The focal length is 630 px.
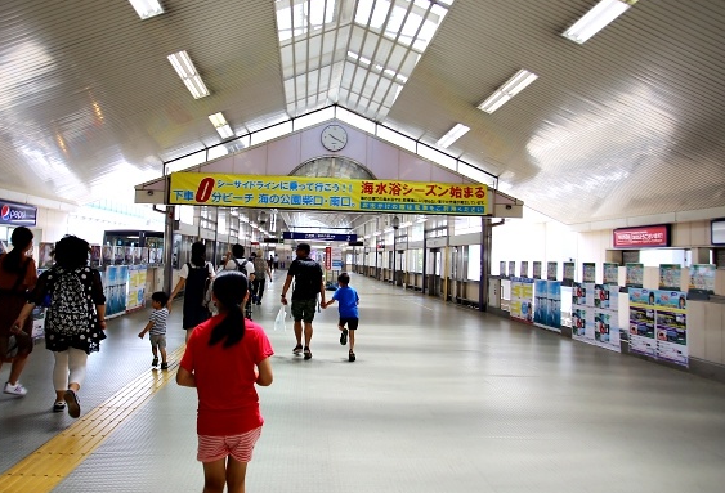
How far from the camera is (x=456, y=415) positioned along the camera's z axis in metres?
5.50

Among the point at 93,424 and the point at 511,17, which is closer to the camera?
the point at 93,424

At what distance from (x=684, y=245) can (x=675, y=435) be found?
9675mm

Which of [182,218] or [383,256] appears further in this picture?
[383,256]

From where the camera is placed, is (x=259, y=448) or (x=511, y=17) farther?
(x=511, y=17)

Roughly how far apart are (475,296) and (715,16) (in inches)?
529

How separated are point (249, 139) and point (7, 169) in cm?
699

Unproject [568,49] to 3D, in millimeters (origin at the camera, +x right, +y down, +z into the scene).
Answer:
(2811, -2709, 8648)

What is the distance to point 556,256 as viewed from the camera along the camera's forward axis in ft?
63.7

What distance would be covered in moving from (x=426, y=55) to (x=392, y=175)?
6158mm

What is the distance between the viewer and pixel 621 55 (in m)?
8.16

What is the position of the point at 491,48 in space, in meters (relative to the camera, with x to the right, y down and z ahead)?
(1.98, -3.08, 9.69)

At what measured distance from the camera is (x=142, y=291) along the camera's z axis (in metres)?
14.8

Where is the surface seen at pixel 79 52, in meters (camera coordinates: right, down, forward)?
(-3.77, -2.59, 8.05)

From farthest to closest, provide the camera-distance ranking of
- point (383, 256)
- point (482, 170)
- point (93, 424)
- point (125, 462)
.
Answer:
point (383, 256)
point (482, 170)
point (93, 424)
point (125, 462)

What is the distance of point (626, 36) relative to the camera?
7.69 meters

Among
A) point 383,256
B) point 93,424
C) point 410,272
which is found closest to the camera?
point 93,424

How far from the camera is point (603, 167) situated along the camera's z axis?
12869 mm

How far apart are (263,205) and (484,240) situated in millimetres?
6716

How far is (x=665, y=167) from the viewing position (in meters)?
11.5

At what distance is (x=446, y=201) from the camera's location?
53.0 feet

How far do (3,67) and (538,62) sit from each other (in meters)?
7.42

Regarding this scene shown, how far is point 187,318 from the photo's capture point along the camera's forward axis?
719 cm
